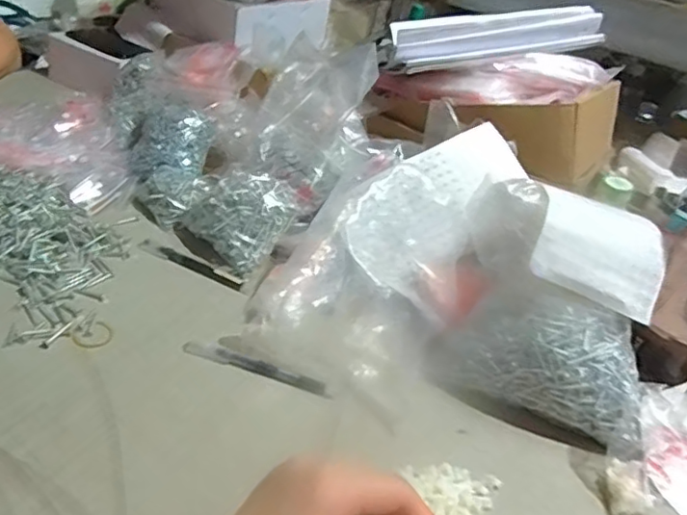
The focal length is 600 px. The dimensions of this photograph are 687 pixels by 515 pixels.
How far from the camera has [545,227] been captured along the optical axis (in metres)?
0.539

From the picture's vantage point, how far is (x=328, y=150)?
71.1 centimetres

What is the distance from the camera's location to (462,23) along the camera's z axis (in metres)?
0.767

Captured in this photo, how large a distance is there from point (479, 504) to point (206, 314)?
0.285m

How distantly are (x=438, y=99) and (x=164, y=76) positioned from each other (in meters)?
0.387

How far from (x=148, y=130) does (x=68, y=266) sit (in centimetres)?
24.4

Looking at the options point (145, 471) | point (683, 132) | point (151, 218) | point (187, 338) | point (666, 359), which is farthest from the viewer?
point (683, 132)

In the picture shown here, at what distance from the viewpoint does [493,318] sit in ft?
1.849

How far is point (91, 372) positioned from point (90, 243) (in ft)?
0.596

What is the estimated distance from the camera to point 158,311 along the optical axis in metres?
0.564

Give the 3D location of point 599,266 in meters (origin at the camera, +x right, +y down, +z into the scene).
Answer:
(0.225, 0.006, 0.551)

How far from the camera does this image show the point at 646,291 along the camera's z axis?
565 mm

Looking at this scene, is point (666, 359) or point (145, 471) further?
point (666, 359)

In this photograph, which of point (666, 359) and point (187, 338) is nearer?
point (187, 338)

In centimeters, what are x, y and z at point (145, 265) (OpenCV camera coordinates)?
(-21.0, 0.8, 62.0)

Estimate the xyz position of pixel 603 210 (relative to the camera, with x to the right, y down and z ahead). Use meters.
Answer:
(0.237, -0.045, 0.567)

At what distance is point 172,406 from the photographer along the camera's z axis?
18.98 inches

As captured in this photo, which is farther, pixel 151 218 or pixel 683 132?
pixel 683 132

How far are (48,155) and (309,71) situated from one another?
34.9 centimetres

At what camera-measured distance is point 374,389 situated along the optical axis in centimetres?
54.9

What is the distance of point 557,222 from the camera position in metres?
0.544

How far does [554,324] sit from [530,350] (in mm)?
31

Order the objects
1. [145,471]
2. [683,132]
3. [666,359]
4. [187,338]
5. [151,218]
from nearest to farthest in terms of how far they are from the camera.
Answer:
[145,471], [187,338], [666,359], [151,218], [683,132]
